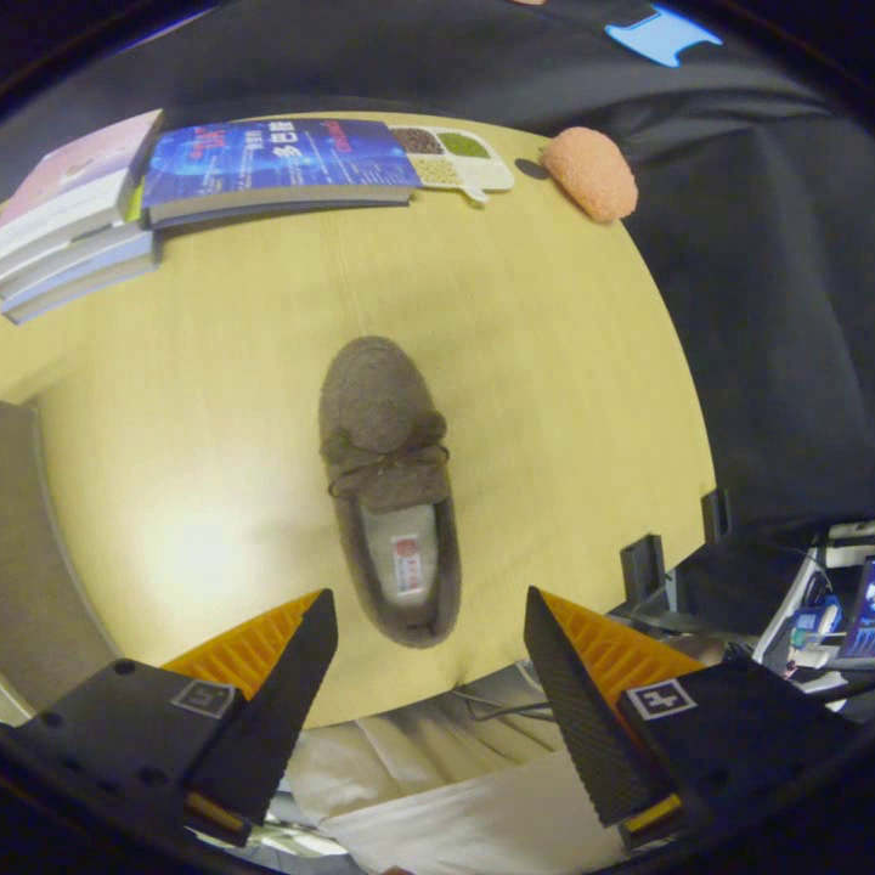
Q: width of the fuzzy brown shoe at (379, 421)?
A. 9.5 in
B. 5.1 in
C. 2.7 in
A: C.
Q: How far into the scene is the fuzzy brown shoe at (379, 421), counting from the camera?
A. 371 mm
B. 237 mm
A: B.
